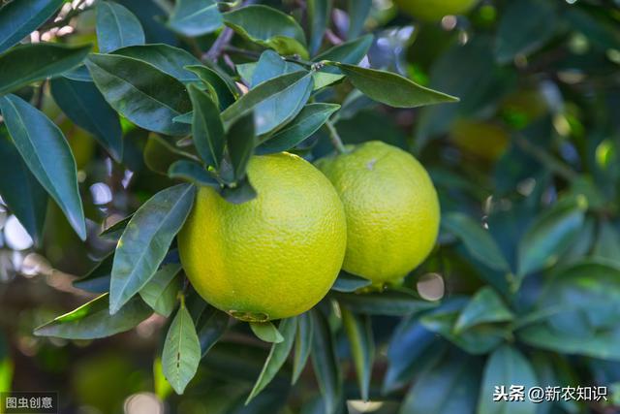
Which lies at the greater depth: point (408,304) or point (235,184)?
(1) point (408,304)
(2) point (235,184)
1
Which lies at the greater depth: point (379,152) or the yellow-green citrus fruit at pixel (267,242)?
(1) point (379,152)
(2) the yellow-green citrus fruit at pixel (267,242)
1
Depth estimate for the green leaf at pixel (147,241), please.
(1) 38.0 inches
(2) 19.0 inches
2
